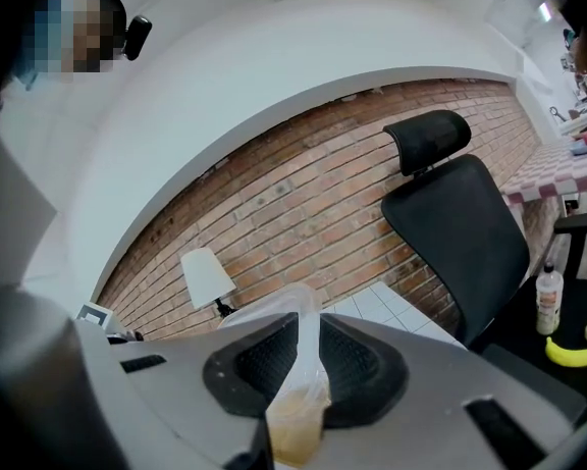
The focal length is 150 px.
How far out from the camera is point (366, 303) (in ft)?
1.264

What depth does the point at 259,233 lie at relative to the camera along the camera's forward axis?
0.573 m

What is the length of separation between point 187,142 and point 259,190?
0.347 metres

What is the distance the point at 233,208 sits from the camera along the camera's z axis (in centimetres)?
59.6

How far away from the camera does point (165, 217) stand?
26.38 inches

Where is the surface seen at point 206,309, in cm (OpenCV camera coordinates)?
(-40.2, 33.3, 61.7)

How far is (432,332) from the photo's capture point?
16.6 cm

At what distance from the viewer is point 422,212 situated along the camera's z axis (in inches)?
14.02

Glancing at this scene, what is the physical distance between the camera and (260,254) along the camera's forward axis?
0.570 meters

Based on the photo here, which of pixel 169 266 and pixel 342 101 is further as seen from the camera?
pixel 169 266

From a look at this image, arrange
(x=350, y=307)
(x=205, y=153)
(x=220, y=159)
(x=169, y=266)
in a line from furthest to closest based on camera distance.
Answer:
(x=169, y=266)
(x=220, y=159)
(x=205, y=153)
(x=350, y=307)

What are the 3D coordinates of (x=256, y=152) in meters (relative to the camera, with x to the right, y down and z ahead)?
(-0.154, -0.334, 0.582)

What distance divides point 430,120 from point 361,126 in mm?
266

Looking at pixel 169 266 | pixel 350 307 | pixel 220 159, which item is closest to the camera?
pixel 350 307

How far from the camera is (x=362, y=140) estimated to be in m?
0.510

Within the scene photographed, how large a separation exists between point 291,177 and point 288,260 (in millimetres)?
304

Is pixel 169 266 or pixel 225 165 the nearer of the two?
pixel 225 165

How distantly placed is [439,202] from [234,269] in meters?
0.753

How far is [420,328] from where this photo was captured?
191 mm

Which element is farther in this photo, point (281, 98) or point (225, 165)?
point (225, 165)

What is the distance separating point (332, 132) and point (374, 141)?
167 millimetres

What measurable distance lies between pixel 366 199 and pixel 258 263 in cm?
46.1

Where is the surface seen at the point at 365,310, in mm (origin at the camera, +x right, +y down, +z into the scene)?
(188, 201, 355)
